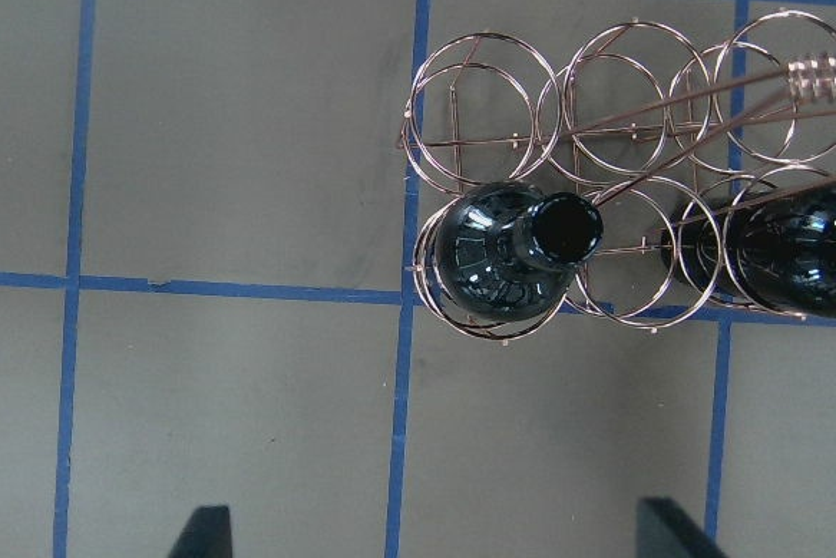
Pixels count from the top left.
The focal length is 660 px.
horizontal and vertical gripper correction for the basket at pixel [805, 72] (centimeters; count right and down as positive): (+10.2, -11.0)
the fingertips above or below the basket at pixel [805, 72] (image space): below
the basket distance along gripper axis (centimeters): 2.6
